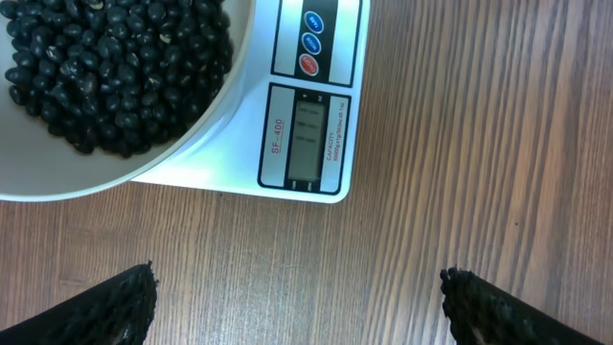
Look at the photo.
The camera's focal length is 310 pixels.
Compared to the scale @ 280,152, does the bowl @ 48,172 lie to the left or the right in this wrist-camera image? Left
Is the display narrow enough to fit between fingers that open to 5 cm? Write 1 for yes and 0 for no. 1
For the display to end up at the bowl @ 48,172, does it shift right or left? Left
